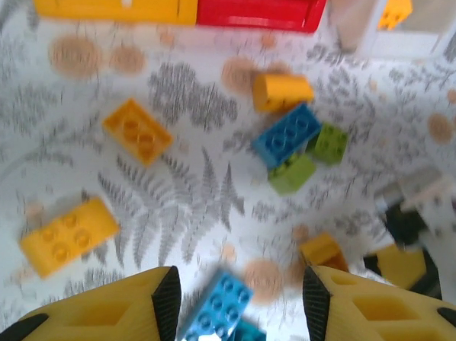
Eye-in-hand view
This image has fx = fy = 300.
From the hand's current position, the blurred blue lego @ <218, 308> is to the left.
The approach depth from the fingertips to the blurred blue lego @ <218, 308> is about 0.09 m.
